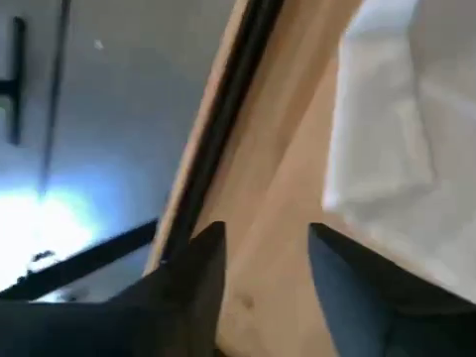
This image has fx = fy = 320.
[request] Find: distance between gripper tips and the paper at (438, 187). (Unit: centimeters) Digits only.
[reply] 18.7
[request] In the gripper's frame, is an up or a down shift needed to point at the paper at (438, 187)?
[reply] down
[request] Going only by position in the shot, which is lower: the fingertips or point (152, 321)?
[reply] point (152, 321)
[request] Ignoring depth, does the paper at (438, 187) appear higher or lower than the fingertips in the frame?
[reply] higher
